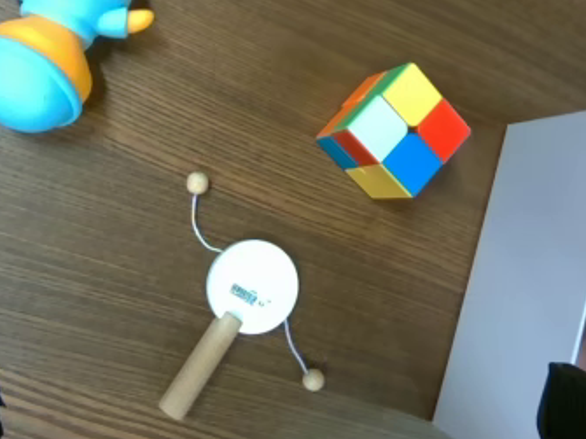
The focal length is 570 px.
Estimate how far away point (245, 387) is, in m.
0.311
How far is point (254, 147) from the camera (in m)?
0.314
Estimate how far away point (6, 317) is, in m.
0.280
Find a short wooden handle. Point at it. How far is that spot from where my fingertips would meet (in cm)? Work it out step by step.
Where the fingertips would meet: at (266, 390), depth ≈ 9.5 cm
Short wooden handle: at (210, 348), depth ≈ 29.2 cm
Ahead = object depth − fingertip depth = 29.2 − 9.5 = 19.7 cm
Right of the fingertips ≈ -3.0 cm
Down from the fingertips ≈ 4.8 cm
Straight-line distance = √(ahead² + right² + down²) = √(19.7² + (-3.0)² + 4.8²) = 20.5 cm
